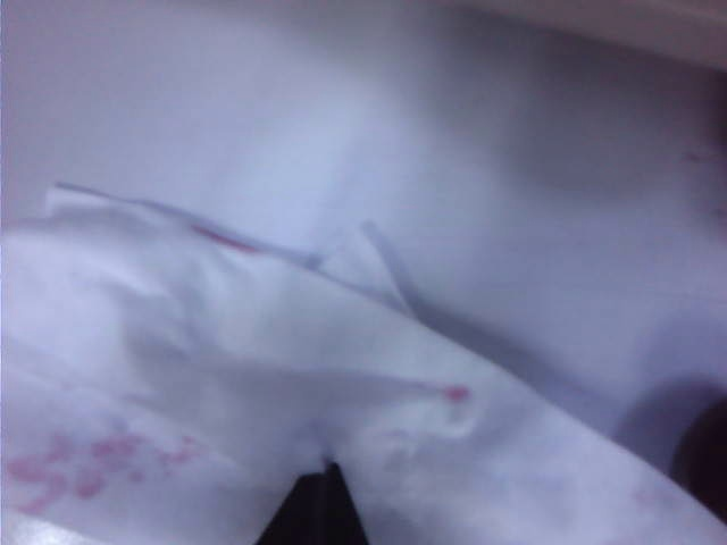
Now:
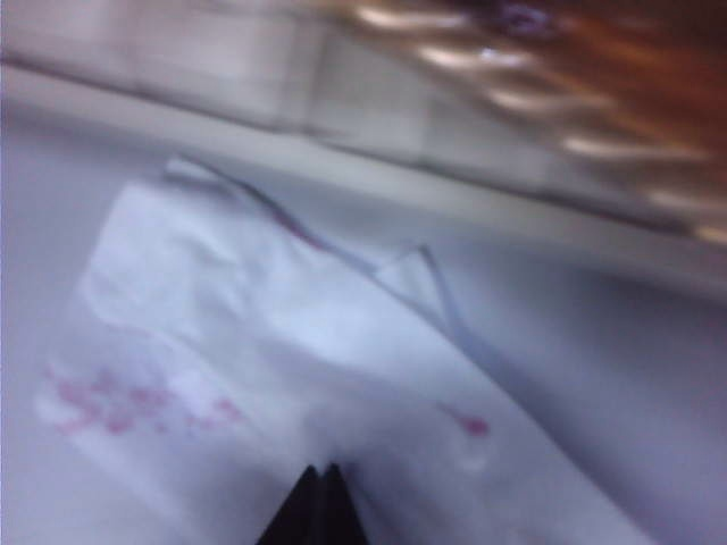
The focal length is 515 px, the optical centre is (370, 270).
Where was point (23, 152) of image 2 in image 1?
out of view
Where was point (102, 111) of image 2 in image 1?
out of view
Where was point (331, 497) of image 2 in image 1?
on the gripper
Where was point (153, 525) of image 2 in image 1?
out of view
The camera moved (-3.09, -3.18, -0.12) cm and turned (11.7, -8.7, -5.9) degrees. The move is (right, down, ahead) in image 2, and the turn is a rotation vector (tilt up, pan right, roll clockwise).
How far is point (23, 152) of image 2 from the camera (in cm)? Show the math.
Match in image 1: out of view, so can't triangulate
Estimated depth ≈ 12.8 cm
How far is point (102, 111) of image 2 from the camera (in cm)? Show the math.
Match in image 1: out of view, so can't triangulate
Estimated depth ≈ 12.4 cm
